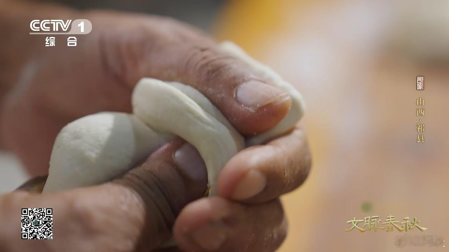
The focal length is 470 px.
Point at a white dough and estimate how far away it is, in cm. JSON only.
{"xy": [156, 128], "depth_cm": 18.3}
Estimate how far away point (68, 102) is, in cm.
24.1
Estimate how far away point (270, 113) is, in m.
0.183
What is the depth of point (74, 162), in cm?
16.6
